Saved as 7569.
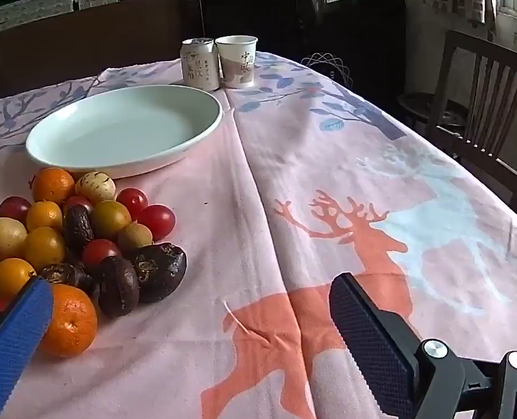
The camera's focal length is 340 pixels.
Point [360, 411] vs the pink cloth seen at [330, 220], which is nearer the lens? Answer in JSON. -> {"estimate": "point [360, 411]"}
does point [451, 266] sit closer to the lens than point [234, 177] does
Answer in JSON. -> {"estimate": true}
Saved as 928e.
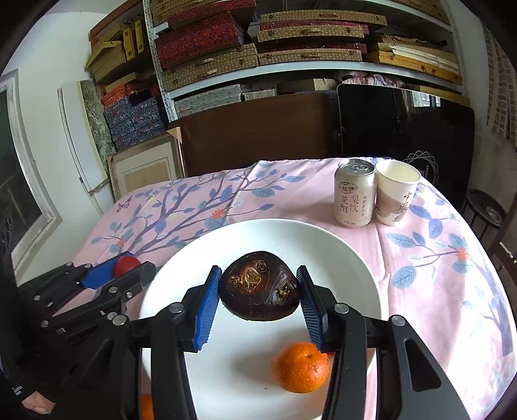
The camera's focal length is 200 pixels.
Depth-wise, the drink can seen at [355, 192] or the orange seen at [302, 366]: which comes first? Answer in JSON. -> {"estimate": "orange"}
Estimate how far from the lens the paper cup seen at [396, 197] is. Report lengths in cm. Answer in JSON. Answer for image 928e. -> {"estimate_cm": 22.7}
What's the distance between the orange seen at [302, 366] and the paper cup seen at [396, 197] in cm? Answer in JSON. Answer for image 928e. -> {"estimate_cm": 23.9}
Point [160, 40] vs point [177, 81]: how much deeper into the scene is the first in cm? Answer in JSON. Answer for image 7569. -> {"estimate_cm": 55.7}
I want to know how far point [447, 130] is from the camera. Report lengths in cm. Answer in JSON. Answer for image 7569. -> {"estimate_cm": 86.2}
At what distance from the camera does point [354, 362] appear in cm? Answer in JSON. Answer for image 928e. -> {"estimate_cm": 4.6}
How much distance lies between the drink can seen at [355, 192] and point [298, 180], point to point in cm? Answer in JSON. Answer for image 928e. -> {"estimate_cm": 18.0}
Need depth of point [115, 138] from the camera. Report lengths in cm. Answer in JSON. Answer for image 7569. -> {"estimate_cm": 41.8}
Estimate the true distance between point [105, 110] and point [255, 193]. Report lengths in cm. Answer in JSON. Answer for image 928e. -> {"estimate_cm": 150.2}
